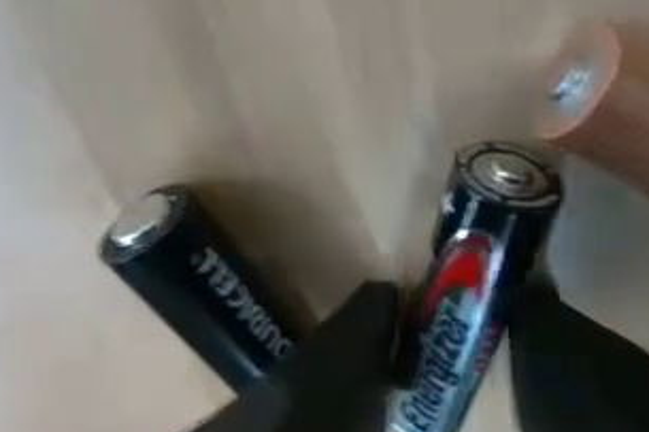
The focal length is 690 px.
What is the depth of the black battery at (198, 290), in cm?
9.0
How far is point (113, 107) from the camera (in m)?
0.080
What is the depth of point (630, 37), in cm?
7.6
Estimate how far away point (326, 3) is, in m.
0.073
